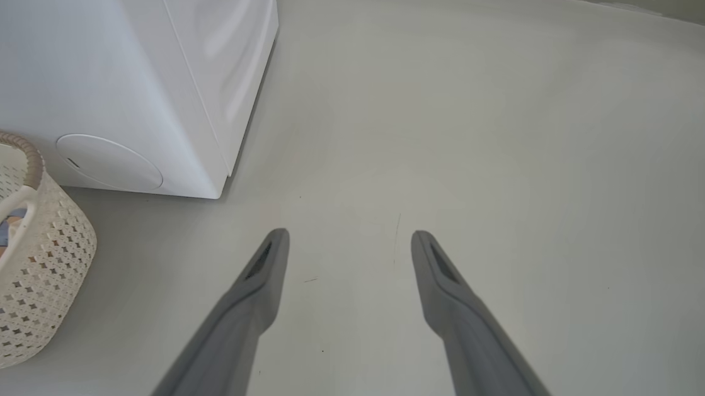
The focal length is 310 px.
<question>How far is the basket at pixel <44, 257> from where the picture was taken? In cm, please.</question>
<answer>26.2 cm.</answer>
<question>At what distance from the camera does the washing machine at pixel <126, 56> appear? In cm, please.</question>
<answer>20.4 cm.</answer>
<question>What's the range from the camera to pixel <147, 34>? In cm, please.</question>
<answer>20.5 cm.</answer>
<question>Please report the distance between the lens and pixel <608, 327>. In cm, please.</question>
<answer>34.1 cm.</answer>
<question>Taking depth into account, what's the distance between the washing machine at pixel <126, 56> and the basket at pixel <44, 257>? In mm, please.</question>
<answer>206 mm.</answer>
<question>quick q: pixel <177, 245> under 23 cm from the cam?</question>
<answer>No.</answer>
